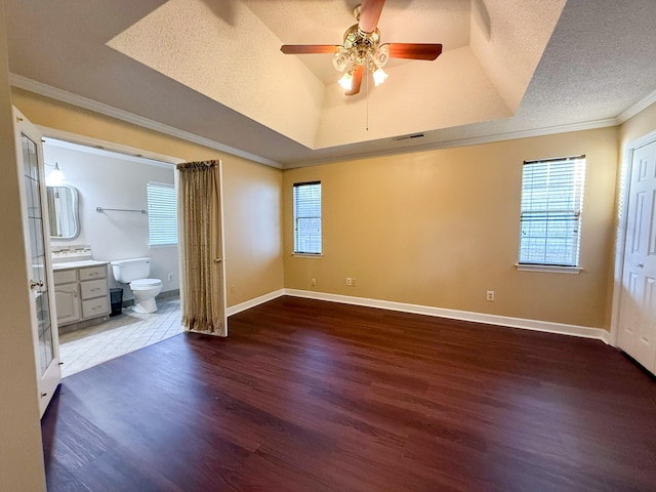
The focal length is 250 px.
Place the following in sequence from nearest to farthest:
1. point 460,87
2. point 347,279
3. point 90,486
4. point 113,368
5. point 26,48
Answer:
point 90,486
point 26,48
point 113,368
point 460,87
point 347,279

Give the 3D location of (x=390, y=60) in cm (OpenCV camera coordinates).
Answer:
(73, -219, 302)

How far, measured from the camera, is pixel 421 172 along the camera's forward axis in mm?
3734

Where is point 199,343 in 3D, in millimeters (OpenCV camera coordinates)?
(-1488, 1132, 2949)

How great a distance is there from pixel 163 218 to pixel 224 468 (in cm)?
460

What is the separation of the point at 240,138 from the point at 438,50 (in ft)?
8.15

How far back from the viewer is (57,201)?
3.62m

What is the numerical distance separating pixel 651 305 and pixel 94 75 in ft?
16.8

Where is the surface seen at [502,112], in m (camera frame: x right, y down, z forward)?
(1.88, -1.44, 2.75)

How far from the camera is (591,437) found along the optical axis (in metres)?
1.62

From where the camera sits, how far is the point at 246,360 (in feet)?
8.46

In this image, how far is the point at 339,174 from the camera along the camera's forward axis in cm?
434

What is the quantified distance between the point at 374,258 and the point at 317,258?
109 centimetres

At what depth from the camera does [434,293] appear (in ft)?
12.4

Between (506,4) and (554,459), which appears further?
(506,4)

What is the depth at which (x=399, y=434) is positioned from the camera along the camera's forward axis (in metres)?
1.66

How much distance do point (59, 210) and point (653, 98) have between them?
6891 millimetres

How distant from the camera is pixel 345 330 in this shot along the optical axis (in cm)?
330

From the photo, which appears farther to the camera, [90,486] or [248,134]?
[248,134]

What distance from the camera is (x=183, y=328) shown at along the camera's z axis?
333 centimetres

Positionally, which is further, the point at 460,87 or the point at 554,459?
the point at 460,87

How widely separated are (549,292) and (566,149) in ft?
5.67

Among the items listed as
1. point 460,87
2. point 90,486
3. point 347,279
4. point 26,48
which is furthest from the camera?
point 347,279
